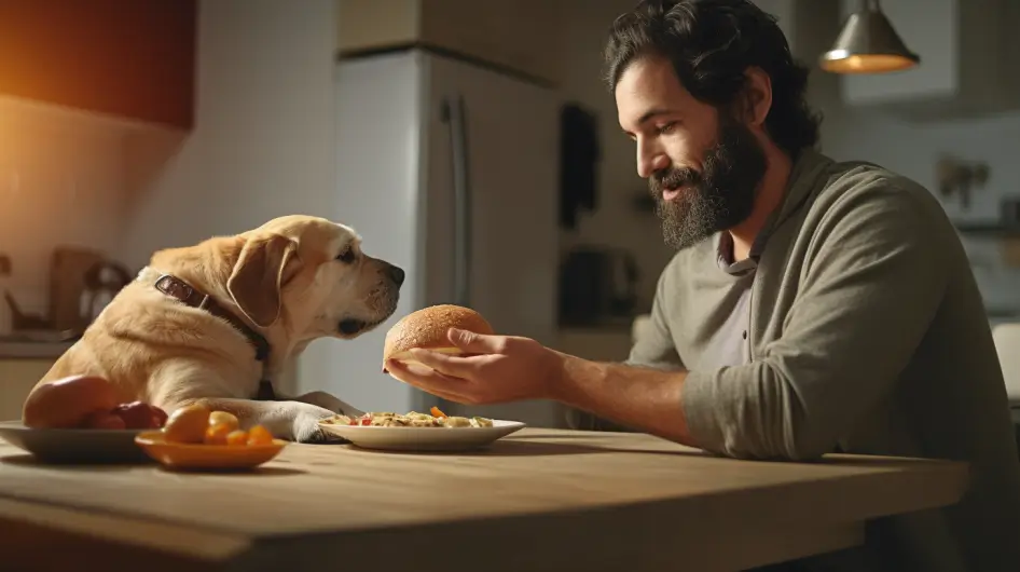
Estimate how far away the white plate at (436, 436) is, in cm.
141.8
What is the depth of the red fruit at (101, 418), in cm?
121.5
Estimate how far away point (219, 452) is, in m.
1.10
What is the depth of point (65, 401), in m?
1.21
